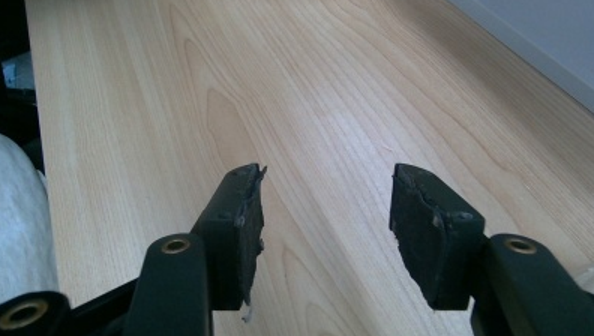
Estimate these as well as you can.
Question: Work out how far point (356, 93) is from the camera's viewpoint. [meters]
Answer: 0.215 m.

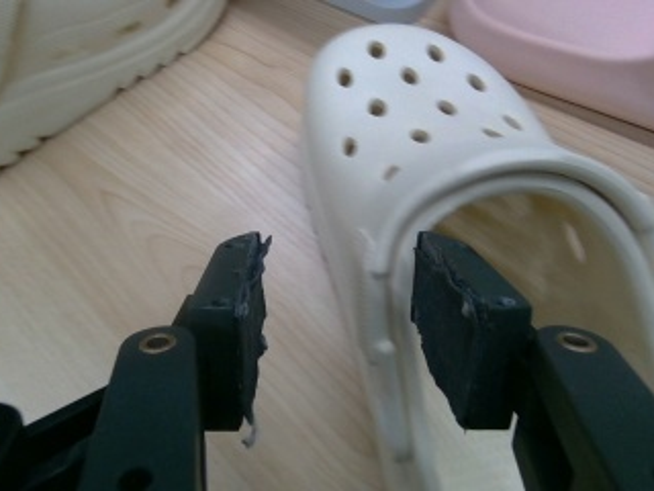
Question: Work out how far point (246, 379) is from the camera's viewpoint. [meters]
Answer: 0.078 m.

